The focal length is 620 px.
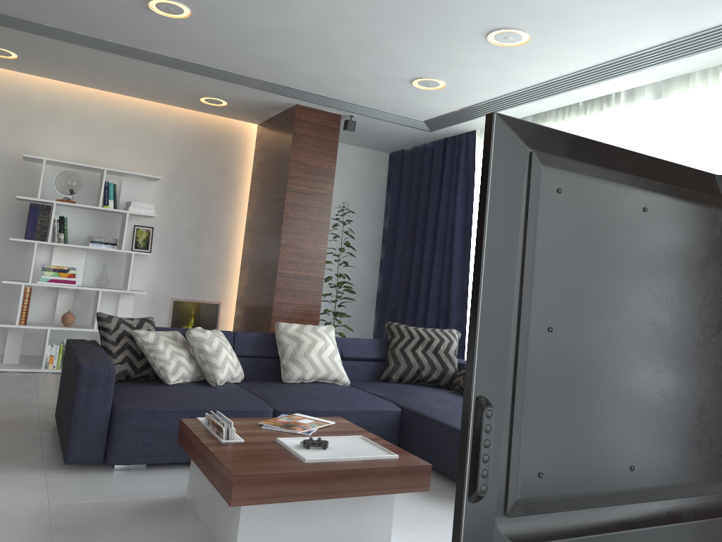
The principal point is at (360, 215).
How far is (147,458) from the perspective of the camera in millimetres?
3048

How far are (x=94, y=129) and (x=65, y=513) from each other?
13.6ft

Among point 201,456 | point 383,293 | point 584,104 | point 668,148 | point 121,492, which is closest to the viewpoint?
point 201,456

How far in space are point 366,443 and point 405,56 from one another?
256 centimetres

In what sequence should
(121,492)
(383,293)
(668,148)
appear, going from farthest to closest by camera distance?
(383,293), (668,148), (121,492)

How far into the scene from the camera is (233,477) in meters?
2.07

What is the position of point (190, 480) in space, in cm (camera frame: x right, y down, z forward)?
(-76, 117, 275)

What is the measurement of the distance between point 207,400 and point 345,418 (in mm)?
790

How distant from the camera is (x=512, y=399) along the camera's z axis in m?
0.92

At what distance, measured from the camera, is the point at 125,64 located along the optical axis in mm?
4955

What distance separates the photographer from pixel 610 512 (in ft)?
3.28

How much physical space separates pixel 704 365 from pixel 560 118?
13.8 feet

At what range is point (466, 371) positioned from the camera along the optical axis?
3.03 ft

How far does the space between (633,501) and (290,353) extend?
331cm

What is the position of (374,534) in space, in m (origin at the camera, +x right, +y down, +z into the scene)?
(0.05, 1.23, 2.41)

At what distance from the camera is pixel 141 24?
13.4ft

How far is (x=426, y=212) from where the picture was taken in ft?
21.2

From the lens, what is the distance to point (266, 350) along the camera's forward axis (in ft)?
14.2

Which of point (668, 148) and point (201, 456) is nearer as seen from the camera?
point (201, 456)

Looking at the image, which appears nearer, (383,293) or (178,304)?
(178,304)

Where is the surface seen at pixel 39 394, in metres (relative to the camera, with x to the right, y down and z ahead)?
(-2.30, 1.28, 4.46)

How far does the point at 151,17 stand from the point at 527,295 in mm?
3682

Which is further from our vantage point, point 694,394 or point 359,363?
point 359,363
